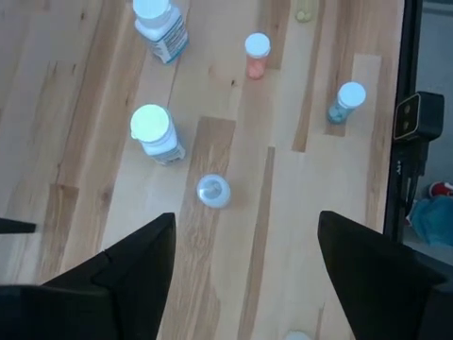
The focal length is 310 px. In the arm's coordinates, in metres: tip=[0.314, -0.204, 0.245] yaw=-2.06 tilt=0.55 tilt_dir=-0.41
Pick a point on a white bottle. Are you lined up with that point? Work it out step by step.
White bottle: pixel (212, 185)
Spot straight below the gripper: (238, 232)
Gap right in the image: about -0.026 m
Gap up in the image: about 0.046 m
Image right, in the arm's axes = (cos(yaw), sin(yaw)) = (cos(-2.06), sin(-2.06)) = (-0.470, -0.883)
Image up, in the arm's axes = (-sin(yaw), cos(yaw)) = (0.883, -0.470)
Move = gap right * image right + gap up * image up = -0.026 * (-0.470, -0.883) + 0.046 * (0.883, -0.470) = (0.053, 0.001) m
Target = tip + move = (0.314, -0.204) + (0.053, 0.001) = (0.367, -0.203) m
Length of the move = sqrt(0.053^2 + 0.001^2) = 0.053 m
Lined up (within 0.02 m)? 0.053 >= 0.02, so no
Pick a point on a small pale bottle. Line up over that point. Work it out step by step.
Small pale bottle: pixel (257, 42)
Spot straight below the gripper: (238, 232)
Gap right in the image: about 0.022 m
Gap up in the image: about 0.201 m
Image right, in the arm's axes = (cos(yaw), sin(yaw)) = (cos(-2.06), sin(-2.06)) = (-0.470, -0.883)
Image up, in the arm's axes = (-sin(yaw), cos(yaw)) = (0.883, -0.470)
Move = gap right * image right + gap up * image up = 0.022 * (-0.470, -0.883) + 0.201 * (0.883, -0.470) = (0.167, -0.114) m
Target = tip + move = (0.314, -0.204) + (0.167, -0.114) = (0.481, -0.318) m
Length of the move = sqrt(0.167^2 + (-0.114)^2) = 0.202 m
Already lined up (within 0.02 m)? 0.202 >= 0.02, so no
